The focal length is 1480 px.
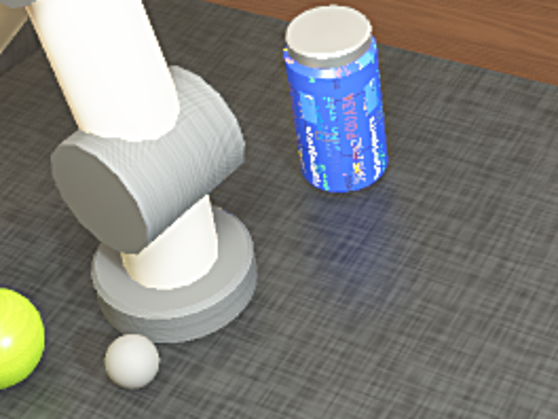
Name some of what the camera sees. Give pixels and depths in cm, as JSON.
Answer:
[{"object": "ball", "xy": [132, 360], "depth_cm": 107.5}, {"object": "jar", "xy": [337, 98], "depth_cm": 115.4}]

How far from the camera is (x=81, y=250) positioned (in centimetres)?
121.7

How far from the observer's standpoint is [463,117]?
4.202 feet

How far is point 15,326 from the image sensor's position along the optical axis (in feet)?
3.542

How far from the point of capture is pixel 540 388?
1.057 m

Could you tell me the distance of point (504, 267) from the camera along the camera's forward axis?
1.146 metres

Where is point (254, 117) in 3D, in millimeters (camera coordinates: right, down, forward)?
(-22, -82, 1315)

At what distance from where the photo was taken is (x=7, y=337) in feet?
3.525

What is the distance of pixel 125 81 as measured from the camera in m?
1.010

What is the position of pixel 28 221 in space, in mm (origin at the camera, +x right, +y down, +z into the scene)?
(-211, 10, 1251)

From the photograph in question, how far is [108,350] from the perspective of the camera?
3.568 feet
